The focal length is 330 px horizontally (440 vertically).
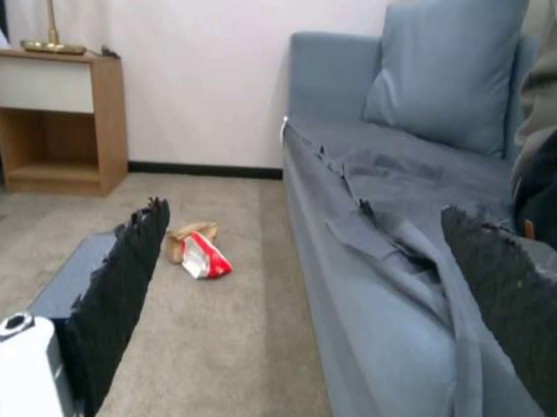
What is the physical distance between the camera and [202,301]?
903mm

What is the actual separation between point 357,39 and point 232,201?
81.7cm

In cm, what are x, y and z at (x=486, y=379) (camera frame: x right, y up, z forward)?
(17.2, -10.6, 26.7)

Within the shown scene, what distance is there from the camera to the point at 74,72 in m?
1.293

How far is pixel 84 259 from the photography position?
0.082 metres

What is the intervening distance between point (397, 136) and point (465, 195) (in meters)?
0.502

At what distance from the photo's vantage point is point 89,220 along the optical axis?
4.058 ft

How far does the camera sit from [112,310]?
8.1 cm

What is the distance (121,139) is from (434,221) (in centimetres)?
154.6

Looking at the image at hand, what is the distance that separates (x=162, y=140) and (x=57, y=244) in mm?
750

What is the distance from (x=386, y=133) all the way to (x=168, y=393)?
3.053 feet

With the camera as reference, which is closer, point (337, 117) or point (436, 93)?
point (436, 93)

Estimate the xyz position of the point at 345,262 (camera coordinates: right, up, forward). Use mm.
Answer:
(94, -57, 458)

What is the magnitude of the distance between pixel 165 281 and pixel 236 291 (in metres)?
0.211

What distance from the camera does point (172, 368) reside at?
2.309 ft

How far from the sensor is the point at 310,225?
714mm

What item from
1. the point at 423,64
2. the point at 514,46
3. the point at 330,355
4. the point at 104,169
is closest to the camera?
the point at 330,355

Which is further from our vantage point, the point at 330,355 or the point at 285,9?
the point at 285,9

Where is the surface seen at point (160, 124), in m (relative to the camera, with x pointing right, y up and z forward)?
(-0.618, 0.328, 1.697)

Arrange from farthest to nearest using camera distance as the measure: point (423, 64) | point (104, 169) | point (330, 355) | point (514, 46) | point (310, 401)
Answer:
point (104, 169)
point (423, 64)
point (514, 46)
point (310, 401)
point (330, 355)

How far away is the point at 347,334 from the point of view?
1.412ft

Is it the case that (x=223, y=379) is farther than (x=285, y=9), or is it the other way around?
(x=285, y=9)

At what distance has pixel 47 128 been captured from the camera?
5.252 ft
